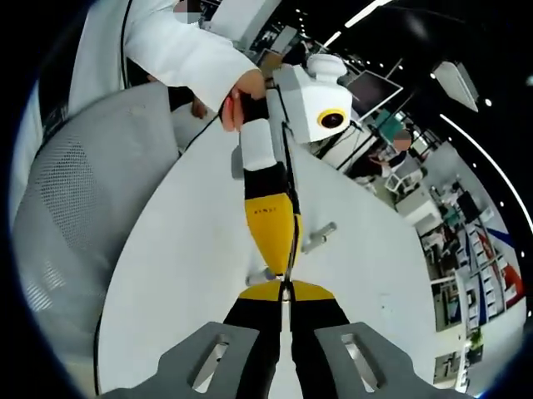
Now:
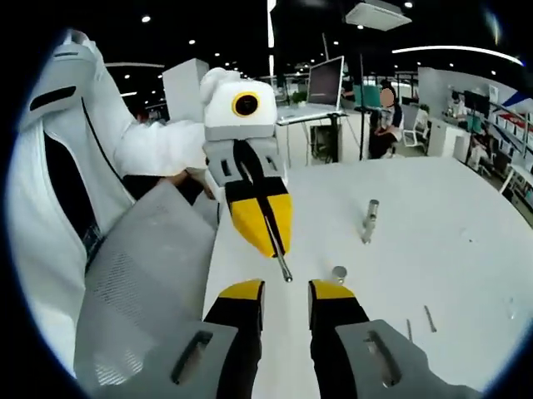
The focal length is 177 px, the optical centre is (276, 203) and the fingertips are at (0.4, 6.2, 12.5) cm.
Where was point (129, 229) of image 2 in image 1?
[99, 117]
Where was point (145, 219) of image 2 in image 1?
[120, 113]
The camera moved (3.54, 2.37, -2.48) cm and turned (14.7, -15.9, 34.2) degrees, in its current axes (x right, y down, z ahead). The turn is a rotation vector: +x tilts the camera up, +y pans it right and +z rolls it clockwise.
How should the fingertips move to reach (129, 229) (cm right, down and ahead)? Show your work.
In image 1: (99, 117)
Lens distortion: too large to triangulate
Estimated depth ≈ 21.5 cm
Right of the camera ≈ -24.3 cm
Down from the camera ≈ 4.2 cm
Offset = (right, down, depth) - fingertips = (-24.3, 4.2, 21.5) - (0.4, 6.2, 12.5) = (-24.7, -2.0, 9.0) cm
Between the fingers? no
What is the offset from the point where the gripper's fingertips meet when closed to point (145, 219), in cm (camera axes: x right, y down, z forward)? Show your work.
In image 1: (120, 113)
Lens distortion: too large to triangulate
Estimated depth ≈ 24.6 cm
Right of the camera ≈ -22.9 cm
Down from the camera ≈ 2.9 cm
Offset = (right, down, depth) - fingertips = (-22.9, 2.9, 24.6) - (0.4, 6.2, 12.5) = (-23.3, -3.3, 12.1) cm
Between the fingers? no
